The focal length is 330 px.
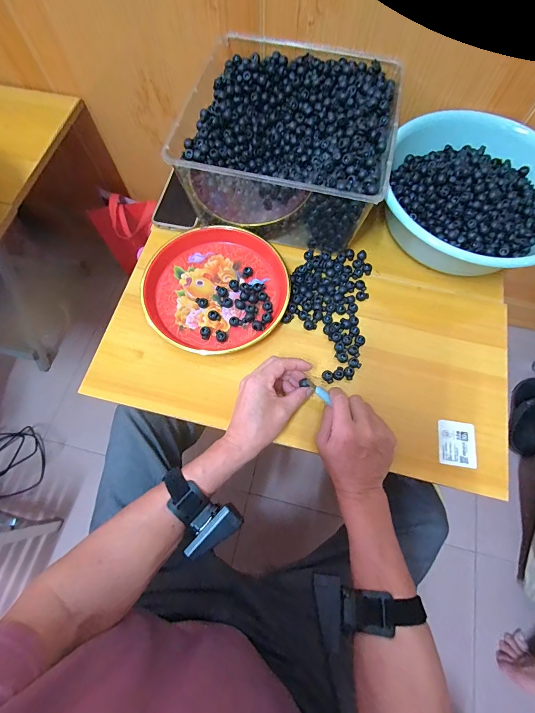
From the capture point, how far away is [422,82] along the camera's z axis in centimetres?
49.0

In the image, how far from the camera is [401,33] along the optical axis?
45.1 centimetres

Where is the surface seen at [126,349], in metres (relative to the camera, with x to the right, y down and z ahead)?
(-0.205, -0.010, 0.475)

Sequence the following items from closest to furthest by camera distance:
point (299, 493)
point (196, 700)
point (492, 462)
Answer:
point (196, 700) < point (492, 462) < point (299, 493)

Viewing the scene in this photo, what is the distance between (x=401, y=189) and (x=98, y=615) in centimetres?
64.5

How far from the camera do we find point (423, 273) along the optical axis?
1.734 feet

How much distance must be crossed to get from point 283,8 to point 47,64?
0.440 meters

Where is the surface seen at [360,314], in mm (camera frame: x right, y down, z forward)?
(142, -63, 501)

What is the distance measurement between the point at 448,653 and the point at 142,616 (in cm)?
75.0

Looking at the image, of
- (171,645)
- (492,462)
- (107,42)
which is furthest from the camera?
(107,42)

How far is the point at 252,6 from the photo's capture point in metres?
0.462

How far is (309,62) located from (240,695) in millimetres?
788

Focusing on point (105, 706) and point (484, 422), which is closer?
point (105, 706)

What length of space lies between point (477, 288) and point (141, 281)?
51.6 centimetres

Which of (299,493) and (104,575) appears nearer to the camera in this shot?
(104,575)

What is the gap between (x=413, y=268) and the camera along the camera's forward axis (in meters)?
0.530

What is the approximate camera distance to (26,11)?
0.518m

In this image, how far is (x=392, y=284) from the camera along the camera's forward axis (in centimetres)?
51.9

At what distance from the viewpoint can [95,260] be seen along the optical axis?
99.5 cm

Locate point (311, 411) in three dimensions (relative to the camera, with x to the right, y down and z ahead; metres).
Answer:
(0.063, 0.078, 0.465)

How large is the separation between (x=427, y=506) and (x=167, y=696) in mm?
434

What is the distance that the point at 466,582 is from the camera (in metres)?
0.781

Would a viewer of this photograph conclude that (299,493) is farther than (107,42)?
Yes
